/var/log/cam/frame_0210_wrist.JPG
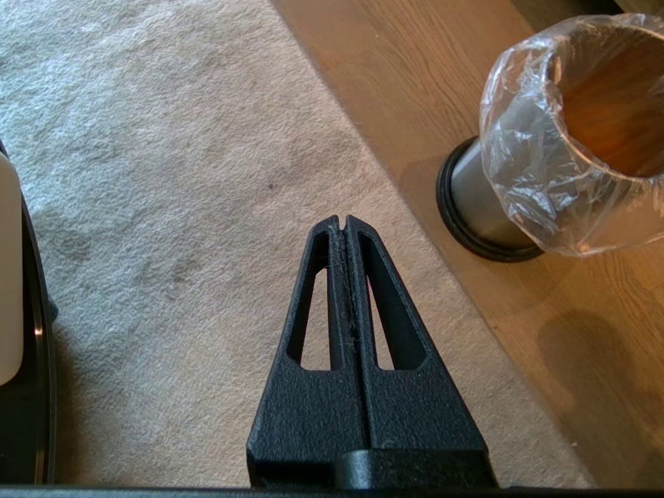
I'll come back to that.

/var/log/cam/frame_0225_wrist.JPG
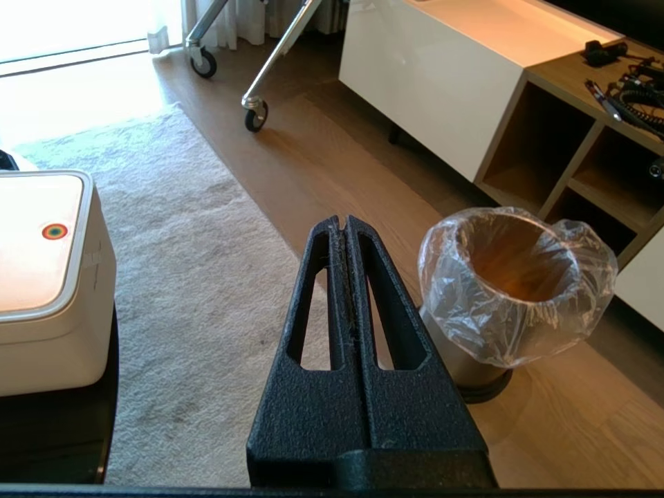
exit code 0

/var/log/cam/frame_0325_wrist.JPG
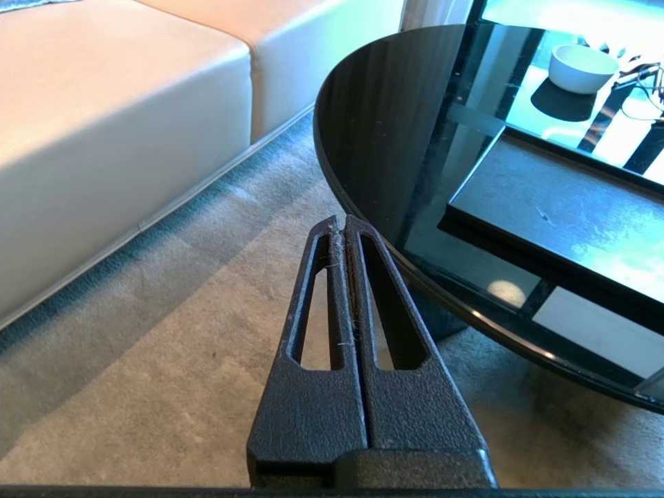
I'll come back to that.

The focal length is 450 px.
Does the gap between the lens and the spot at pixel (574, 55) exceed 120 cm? no
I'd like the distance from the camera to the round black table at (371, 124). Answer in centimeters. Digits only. 71.9
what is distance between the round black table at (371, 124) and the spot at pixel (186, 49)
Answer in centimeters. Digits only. 42.6
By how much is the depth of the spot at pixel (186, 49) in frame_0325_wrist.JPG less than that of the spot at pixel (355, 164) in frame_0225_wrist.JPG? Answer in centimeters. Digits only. 49.8
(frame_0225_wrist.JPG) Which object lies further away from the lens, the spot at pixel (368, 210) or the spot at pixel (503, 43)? spot at pixel (368, 210)
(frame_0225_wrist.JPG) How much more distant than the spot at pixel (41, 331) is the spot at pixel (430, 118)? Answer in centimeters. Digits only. 93.5
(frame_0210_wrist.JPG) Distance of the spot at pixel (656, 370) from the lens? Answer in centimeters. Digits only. 75.1
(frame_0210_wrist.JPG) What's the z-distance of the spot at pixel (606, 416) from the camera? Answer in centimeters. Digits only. 72.3
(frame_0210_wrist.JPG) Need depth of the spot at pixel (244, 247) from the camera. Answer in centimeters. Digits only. 72.7
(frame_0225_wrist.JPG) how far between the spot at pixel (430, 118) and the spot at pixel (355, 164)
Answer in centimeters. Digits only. 26.3
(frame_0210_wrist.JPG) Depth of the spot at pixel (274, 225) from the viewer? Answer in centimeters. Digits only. 74.4
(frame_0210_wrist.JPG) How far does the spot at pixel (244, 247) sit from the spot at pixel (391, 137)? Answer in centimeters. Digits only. 33.1
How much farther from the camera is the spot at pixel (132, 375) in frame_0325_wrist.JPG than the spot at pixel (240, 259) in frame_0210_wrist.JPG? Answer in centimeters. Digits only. 11.3
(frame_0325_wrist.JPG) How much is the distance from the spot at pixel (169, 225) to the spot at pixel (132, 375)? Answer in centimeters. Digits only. 42.8
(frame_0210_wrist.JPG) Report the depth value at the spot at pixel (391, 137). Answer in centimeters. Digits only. 82.2
